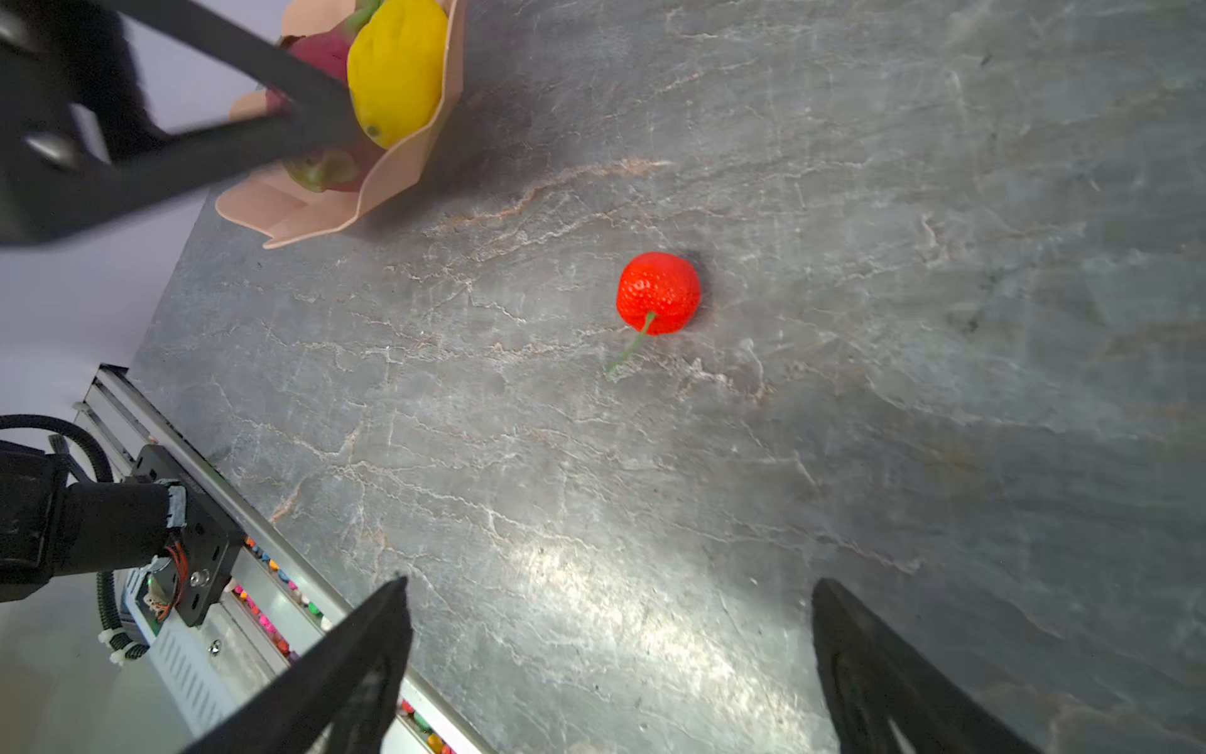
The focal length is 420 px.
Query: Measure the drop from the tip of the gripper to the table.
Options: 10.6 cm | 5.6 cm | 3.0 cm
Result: 10.6 cm
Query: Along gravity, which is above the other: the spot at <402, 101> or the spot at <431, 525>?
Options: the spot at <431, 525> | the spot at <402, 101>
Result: the spot at <402, 101>
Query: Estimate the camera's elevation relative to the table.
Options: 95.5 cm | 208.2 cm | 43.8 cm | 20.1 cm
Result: 20.1 cm
